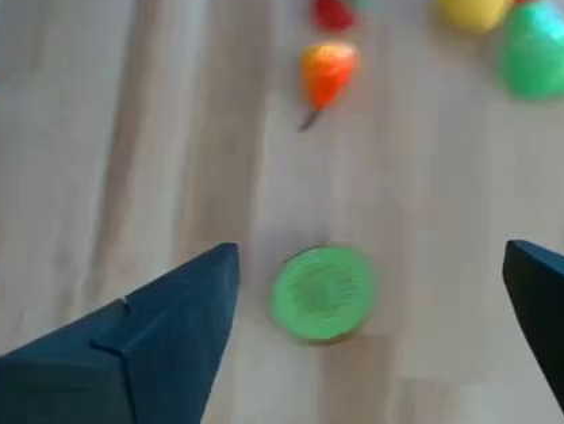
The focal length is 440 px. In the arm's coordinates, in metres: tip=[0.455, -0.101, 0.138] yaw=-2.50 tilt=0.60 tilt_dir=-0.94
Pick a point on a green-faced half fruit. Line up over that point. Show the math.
Green-faced half fruit: pixel (323, 293)
Going straight down, the gripper lands at: (358, 271)
Gap right in the picture: about -0.016 m
Gap up in the picture: about -0.010 m
Picture right, in the arm's axes = (cos(yaw), sin(yaw)) = (cos(-2.50), sin(-2.50)) = (-0.801, -0.598)
Picture up, in the arm's axes = (-sin(yaw), cos(yaw)) = (0.598, -0.801)
Move = gap right * picture right + gap up * picture up = -0.016 * (-0.801, -0.598) + (-0.010) * (0.598, -0.801) = (0.007, 0.018) m
Target = tip + move = (0.455, -0.101) + (0.007, 0.018) = (0.462, -0.083) m
Length of the move = sqrt(0.007^2 + 0.018^2) = 0.019 m
Lined up before the move (within 0.02 m)? 0.019 < 0.02, so yes
